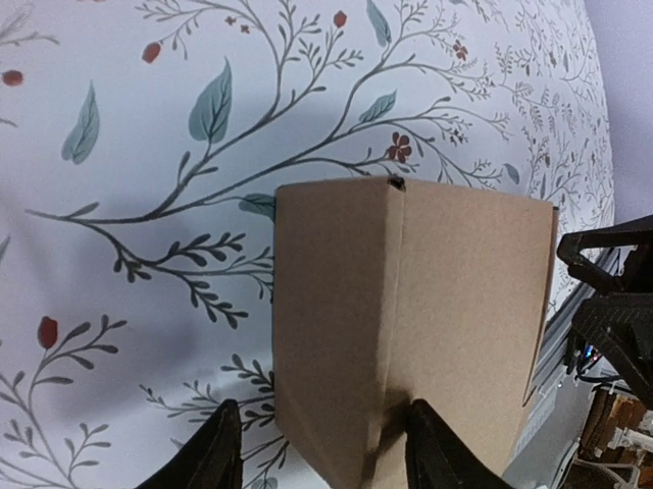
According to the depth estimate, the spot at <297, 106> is 12.9 cm from the camera.
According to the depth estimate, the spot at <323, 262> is 10.1 cm from the camera.
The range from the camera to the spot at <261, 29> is 11.7 cm.
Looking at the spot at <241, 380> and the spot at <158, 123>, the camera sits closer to the spot at <158, 123>.
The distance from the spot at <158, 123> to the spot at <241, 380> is 10.0 cm.
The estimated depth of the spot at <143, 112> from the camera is 9.9 cm.
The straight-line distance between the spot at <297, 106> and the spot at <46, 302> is 11.6 cm.
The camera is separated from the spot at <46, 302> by 8.7 cm.
